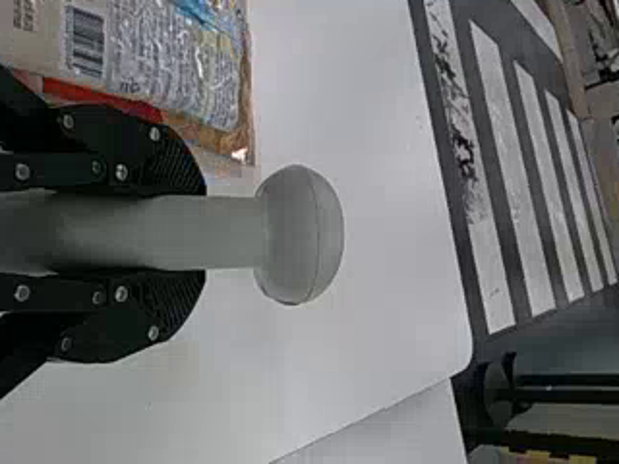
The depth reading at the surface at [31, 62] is 19.5 centimeters.
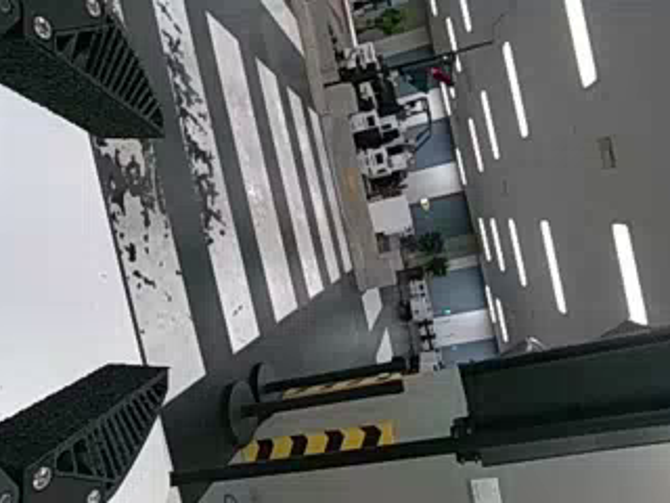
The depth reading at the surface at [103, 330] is 56.8 centimeters.
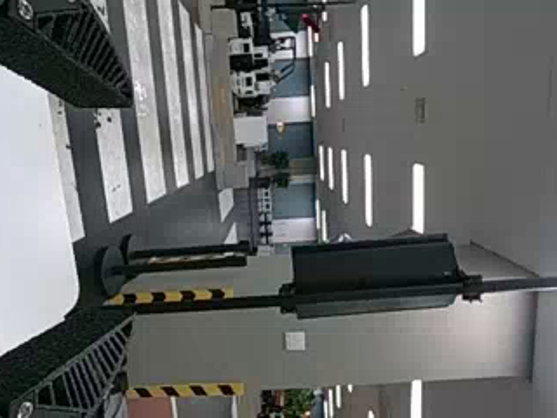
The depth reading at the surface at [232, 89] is 870.7 centimeters.
